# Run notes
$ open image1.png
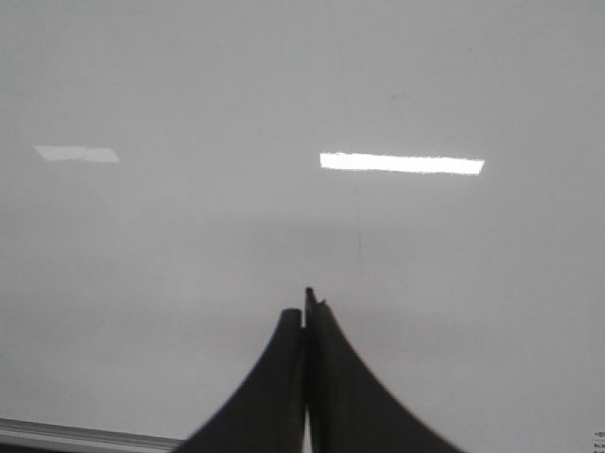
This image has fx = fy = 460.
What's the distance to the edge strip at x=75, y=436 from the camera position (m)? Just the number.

0.345

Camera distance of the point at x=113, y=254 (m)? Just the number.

0.333

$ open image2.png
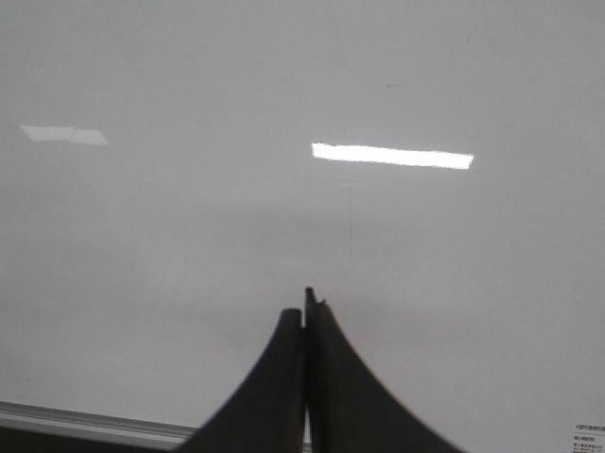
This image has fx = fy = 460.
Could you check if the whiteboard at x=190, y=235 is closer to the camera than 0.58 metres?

yes

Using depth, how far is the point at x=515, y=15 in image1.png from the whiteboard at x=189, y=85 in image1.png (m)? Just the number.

0.215

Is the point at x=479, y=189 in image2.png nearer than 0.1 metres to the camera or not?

no

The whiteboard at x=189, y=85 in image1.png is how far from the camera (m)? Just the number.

0.320

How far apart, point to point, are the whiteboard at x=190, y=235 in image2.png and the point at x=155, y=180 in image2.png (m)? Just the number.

0.045

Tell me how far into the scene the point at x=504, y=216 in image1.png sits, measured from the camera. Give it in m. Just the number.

0.298

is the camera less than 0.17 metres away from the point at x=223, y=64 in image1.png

no

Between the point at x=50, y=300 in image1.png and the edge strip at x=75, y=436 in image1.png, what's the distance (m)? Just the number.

0.102

